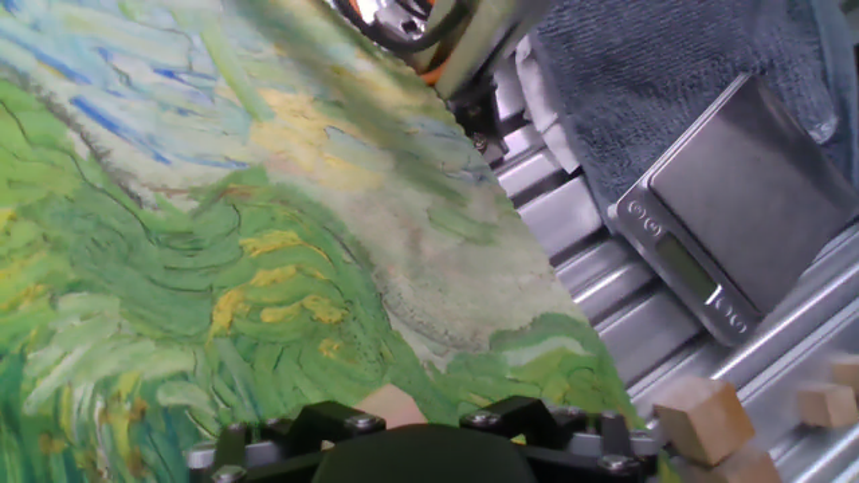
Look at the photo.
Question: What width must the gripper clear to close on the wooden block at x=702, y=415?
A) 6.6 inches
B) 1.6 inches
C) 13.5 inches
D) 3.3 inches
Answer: B) 1.6 inches

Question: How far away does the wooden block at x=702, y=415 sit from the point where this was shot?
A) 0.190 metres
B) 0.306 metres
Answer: B) 0.306 metres

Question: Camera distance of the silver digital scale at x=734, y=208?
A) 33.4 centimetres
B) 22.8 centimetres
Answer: A) 33.4 centimetres

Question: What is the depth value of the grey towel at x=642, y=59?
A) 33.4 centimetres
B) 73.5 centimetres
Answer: A) 33.4 centimetres

